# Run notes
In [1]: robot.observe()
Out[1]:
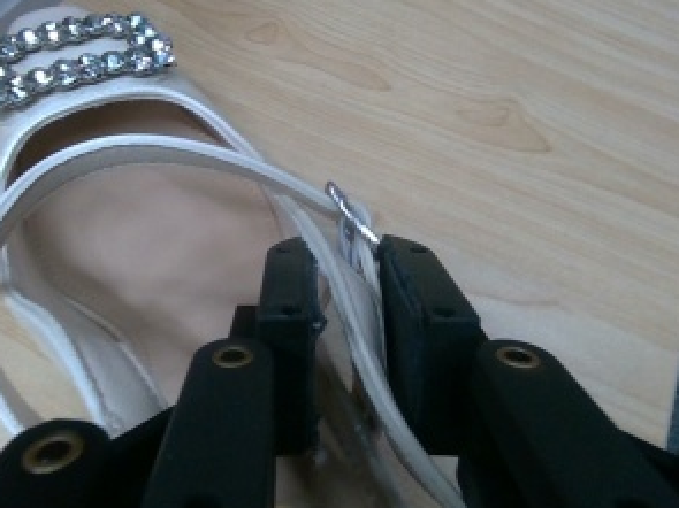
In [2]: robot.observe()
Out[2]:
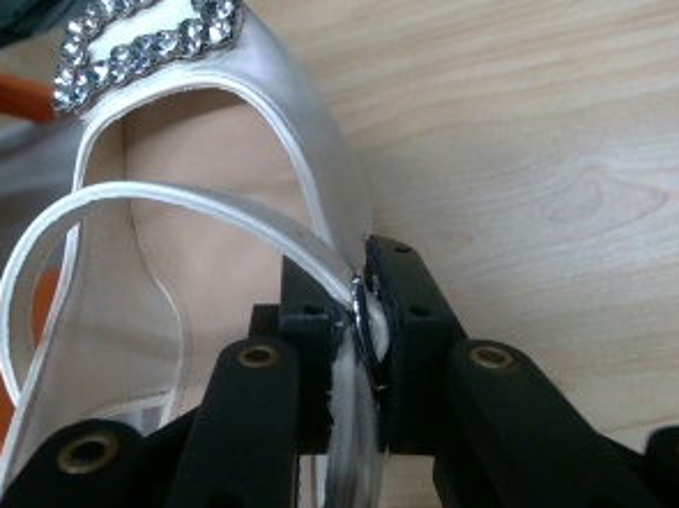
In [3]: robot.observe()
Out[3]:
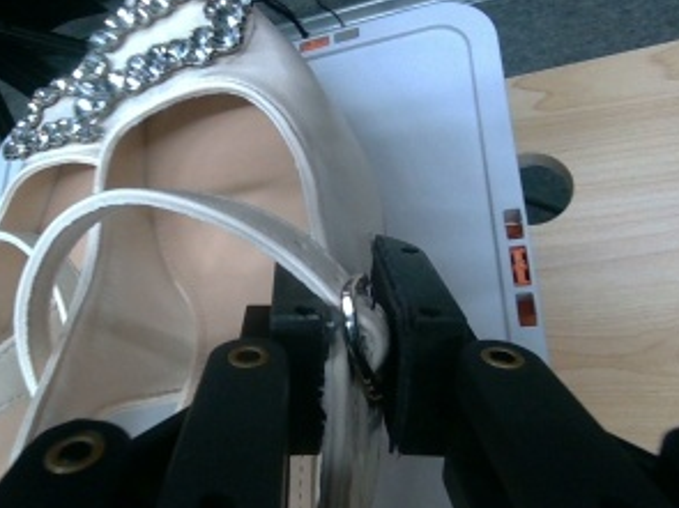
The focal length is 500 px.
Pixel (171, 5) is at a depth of 0.17 meters.
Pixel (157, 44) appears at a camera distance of 0.16 meters.
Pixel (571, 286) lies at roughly 0.31 meters from the camera.
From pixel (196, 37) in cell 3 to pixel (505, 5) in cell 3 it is 1.08 meters.
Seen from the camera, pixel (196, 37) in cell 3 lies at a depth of 0.16 meters.
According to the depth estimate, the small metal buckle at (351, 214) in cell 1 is 0.13 meters from the camera.
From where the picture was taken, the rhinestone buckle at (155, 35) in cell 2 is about 0.16 meters away.
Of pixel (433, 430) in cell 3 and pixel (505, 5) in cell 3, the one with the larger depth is pixel (505, 5) in cell 3.
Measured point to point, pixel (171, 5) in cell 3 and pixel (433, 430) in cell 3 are 0.16 meters apart.
